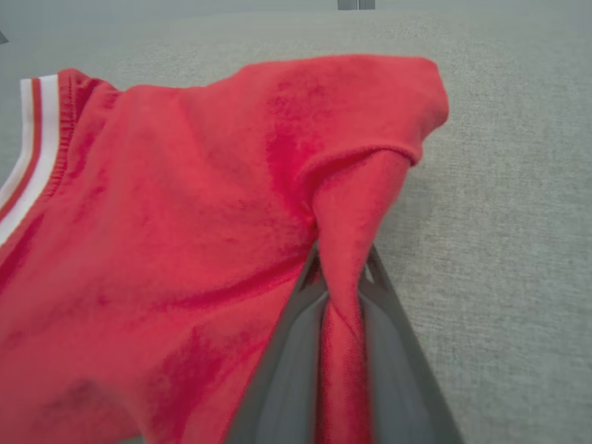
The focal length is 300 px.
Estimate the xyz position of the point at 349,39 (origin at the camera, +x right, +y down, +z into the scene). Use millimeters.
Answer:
(43, -147, 240)

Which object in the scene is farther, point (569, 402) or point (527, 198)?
point (527, 198)

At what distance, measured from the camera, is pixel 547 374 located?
0.288 feet

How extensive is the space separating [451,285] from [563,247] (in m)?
0.049

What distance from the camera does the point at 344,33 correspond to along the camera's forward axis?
25.0cm

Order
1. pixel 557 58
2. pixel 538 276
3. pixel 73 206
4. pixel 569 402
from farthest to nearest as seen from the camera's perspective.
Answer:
1. pixel 557 58
2. pixel 73 206
3. pixel 538 276
4. pixel 569 402

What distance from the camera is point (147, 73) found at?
0.848 ft

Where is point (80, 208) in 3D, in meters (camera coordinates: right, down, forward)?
(-0.100, -0.006, 0.152)

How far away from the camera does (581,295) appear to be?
9.7 centimetres

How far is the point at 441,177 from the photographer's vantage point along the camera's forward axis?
0.137 metres

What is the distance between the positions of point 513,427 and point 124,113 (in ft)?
0.695

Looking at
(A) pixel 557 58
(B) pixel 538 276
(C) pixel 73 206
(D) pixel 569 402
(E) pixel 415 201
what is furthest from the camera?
(A) pixel 557 58

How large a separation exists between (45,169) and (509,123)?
24.8 centimetres

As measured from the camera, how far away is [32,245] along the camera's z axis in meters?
0.150

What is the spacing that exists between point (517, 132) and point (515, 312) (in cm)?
10.0

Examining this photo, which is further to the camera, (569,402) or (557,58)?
(557,58)

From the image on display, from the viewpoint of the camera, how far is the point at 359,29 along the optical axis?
25.2cm

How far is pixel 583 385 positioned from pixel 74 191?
8.87 inches

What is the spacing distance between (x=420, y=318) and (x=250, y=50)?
0.244 m

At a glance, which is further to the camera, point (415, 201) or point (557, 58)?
point (557, 58)

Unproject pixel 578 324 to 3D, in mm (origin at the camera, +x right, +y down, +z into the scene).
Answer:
(98, 36, 93)

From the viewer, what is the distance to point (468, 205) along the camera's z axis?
0.126m

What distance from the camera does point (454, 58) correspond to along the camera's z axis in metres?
0.198
